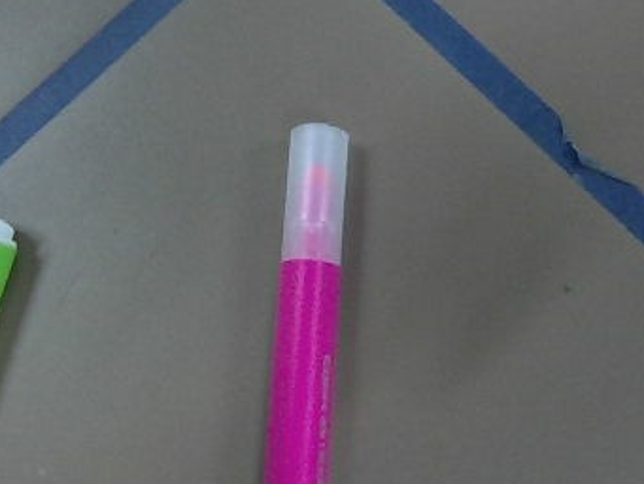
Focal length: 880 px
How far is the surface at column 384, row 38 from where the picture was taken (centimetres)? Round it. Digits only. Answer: 24
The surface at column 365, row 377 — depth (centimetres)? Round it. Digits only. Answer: 22
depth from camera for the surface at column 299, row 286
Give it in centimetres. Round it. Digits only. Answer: 21
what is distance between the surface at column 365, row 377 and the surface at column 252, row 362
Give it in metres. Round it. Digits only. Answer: 0.03
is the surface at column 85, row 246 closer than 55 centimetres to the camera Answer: yes
